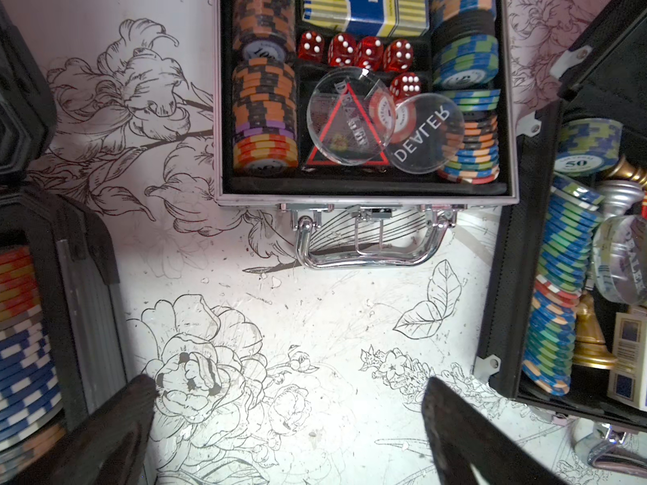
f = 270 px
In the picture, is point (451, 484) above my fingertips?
No.
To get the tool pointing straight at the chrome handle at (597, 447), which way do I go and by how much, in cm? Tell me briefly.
Just 23cm to the right and 14cm down.
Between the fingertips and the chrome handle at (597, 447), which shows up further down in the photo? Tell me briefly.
In the photo, the chrome handle at (597, 447) appears further down.
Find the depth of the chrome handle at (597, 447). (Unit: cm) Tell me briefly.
It's roughly 21cm from the lens.
